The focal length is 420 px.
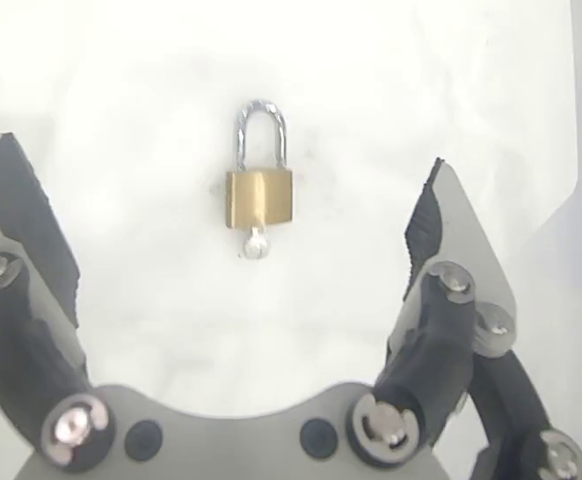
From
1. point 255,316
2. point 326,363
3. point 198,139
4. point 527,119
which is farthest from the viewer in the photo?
point 527,119

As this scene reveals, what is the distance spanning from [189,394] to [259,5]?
9.35 inches

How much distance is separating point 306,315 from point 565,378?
315.0 centimetres

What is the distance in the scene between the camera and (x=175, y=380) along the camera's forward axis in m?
0.255

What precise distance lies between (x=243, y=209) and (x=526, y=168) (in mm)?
417

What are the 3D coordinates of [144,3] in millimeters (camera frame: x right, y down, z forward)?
(-74, -120, 191)

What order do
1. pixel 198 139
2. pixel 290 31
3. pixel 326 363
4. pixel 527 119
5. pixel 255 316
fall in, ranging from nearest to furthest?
pixel 198 139, pixel 290 31, pixel 255 316, pixel 326 363, pixel 527 119

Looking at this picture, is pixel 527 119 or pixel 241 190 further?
pixel 527 119

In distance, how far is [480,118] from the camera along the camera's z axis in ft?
1.396

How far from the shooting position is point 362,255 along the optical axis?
342mm

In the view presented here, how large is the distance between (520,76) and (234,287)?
41.6cm

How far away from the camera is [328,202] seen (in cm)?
30.6

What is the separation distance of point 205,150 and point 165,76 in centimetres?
4.7

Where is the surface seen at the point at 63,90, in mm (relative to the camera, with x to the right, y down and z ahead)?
(-106, -68, 178)

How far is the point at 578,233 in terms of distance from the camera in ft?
9.011

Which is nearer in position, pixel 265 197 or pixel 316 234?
pixel 265 197

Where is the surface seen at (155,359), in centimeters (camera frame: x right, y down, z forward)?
(-7.6, 6.6, 24.3)

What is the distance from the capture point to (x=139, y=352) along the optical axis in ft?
0.774

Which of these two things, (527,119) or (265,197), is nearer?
(265,197)

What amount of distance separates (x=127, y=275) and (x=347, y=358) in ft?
0.651

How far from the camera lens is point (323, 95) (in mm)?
283

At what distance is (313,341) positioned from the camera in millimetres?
325

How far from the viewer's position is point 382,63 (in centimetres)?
31.6
